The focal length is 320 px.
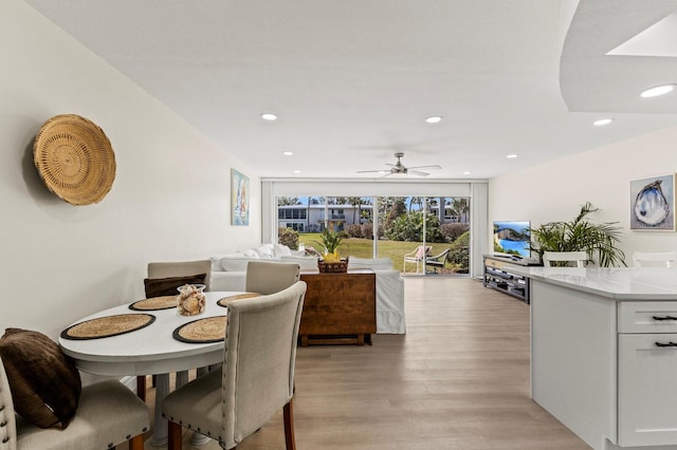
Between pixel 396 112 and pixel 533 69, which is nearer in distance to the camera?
pixel 533 69

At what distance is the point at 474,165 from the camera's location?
5832mm

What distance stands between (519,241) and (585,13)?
5.44 meters

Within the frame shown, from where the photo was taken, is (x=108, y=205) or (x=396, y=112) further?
(x=396, y=112)

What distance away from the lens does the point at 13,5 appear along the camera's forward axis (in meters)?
1.56

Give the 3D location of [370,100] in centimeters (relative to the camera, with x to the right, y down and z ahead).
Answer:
(28, -110, 280)

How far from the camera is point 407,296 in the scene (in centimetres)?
549

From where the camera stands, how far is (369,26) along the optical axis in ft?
5.79

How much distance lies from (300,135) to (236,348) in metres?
3.08

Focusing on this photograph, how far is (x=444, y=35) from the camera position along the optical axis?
1.83 metres

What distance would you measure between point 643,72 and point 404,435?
2.45 metres

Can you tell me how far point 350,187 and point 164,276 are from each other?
544 cm

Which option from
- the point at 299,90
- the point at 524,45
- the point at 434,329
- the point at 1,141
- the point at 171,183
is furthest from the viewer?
the point at 434,329

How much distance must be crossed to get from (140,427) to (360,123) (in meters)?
3.03

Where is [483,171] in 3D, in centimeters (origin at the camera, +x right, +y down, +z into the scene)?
(300, -110, 655)

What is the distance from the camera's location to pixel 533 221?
590cm

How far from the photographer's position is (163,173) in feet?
9.51

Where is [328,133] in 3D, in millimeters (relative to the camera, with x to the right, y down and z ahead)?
(-120, -1091, 3787)

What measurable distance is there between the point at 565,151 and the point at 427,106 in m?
3.09

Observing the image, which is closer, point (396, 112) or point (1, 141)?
point (1, 141)

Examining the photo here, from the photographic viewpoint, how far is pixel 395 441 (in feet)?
5.99

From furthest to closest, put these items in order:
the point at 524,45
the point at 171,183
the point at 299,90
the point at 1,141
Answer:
1. the point at 171,183
2. the point at 299,90
3. the point at 524,45
4. the point at 1,141

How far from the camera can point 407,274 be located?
24.8ft
